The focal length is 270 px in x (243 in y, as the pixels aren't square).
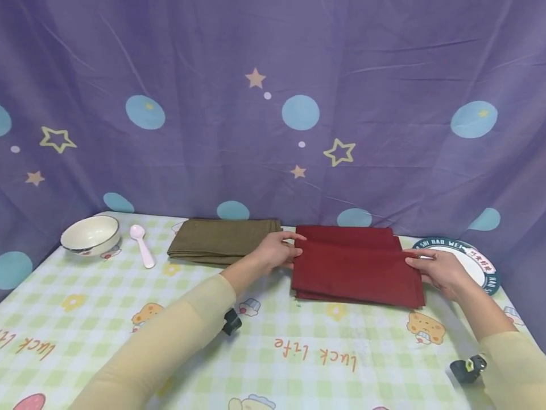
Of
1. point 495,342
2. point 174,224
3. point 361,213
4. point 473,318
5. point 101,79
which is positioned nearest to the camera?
point 495,342

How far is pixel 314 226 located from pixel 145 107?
1.528ft

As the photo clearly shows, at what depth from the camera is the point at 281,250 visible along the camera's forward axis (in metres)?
0.506

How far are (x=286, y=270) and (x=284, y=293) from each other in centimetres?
5.5

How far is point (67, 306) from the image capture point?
0.532m

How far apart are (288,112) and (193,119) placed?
18.7 cm

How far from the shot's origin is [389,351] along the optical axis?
0.457 meters

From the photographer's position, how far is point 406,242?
0.638 m

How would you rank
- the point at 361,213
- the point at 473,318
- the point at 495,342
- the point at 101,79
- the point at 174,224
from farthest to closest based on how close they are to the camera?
the point at 174,224
the point at 361,213
the point at 101,79
the point at 473,318
the point at 495,342

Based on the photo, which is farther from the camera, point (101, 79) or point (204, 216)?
point (204, 216)

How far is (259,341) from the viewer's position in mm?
472

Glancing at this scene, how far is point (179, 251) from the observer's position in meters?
0.603

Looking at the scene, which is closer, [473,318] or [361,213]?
[473,318]

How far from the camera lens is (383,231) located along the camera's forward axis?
26.01 inches

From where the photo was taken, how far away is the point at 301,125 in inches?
20.79

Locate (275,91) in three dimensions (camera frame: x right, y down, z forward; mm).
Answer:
(4, -232, 499)

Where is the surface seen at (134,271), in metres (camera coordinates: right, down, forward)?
(-0.297, 0.160, 0.597)

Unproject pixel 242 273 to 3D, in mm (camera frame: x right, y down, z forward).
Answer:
(-52, 128, 460)

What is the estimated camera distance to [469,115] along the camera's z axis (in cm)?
48.3

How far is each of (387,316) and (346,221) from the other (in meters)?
0.255

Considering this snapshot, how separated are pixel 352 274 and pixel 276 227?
220 millimetres

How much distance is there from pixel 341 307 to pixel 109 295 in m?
0.456
